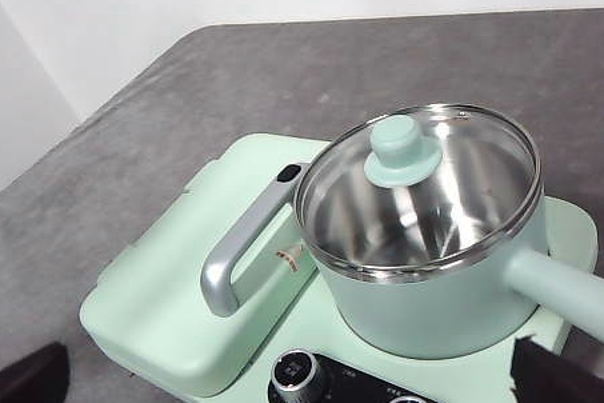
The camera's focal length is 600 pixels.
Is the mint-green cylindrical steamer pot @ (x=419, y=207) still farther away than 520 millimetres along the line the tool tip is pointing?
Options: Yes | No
No
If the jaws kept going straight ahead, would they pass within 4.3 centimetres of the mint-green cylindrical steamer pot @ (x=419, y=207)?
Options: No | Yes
No
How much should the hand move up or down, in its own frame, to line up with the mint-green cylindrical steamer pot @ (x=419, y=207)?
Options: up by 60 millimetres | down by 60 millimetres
down by 60 millimetres
